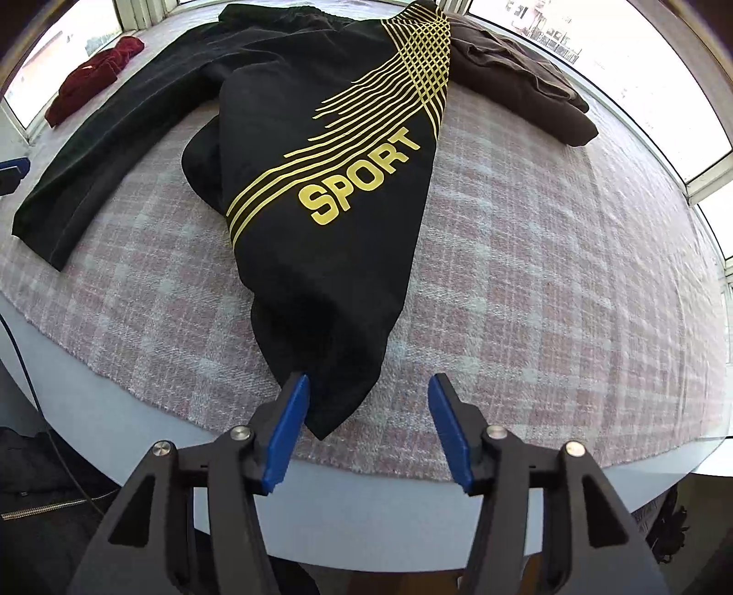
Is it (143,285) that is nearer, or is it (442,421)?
(442,421)

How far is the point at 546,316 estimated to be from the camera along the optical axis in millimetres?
178

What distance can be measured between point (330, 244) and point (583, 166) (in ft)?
1.050

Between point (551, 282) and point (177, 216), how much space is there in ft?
0.968

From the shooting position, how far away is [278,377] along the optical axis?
0.143m

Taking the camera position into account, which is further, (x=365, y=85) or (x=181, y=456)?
(x=365, y=85)

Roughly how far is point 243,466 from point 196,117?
31.2cm

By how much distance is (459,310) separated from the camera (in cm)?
17.4

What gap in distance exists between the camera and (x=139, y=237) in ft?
0.566

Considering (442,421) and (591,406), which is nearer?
(442,421)

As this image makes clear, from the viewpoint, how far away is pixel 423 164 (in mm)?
177

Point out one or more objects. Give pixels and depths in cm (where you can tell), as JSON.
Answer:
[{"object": "brown garment", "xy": [516, 68]}, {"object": "striped leg", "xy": [327, 217], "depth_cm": 14.8}]

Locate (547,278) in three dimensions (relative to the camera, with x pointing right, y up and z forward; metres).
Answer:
(0.141, 0.024, 0.185)

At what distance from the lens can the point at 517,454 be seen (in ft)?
0.207

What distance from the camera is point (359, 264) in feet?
0.493

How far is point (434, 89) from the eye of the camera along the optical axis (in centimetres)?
18.9

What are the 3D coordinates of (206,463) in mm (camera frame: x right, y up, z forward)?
(-46, -45, 65)

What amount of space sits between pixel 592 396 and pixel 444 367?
0.454 ft
